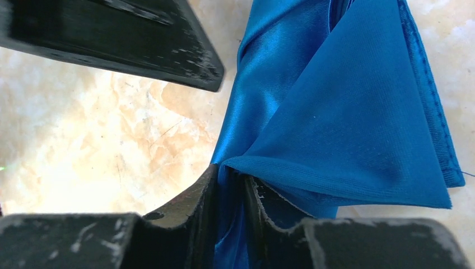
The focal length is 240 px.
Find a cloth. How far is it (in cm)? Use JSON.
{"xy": [335, 130], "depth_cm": 12.1}
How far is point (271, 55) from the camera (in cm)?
14.3
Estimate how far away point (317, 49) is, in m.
0.14
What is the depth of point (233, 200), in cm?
12.8
